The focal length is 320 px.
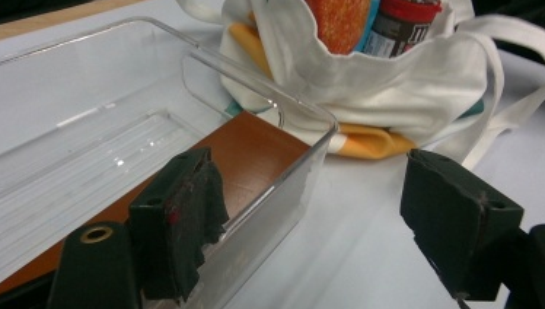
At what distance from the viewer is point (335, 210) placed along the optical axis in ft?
0.709

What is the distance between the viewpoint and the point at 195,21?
0.387 m

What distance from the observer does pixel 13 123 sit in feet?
0.791

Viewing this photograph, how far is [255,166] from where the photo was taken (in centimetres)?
15.4

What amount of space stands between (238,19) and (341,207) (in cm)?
19.1

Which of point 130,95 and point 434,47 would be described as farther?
point 130,95

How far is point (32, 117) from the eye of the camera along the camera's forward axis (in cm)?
24.7

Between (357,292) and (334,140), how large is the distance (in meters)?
0.105

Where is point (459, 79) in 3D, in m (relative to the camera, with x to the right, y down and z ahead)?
(0.158, -0.063, 0.263)

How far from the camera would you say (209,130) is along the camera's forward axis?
0.258m

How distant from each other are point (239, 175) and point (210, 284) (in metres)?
0.050

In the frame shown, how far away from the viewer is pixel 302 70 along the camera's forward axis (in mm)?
190

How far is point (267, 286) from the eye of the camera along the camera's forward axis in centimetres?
17.6

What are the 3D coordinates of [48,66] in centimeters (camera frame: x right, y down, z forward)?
(-13.9, -5.5, 19.9)

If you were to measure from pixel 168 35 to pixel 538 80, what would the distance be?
433 mm

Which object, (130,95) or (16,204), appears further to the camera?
(130,95)

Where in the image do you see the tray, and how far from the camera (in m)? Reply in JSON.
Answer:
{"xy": [80, 51], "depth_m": 0.205}

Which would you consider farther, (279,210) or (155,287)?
(279,210)
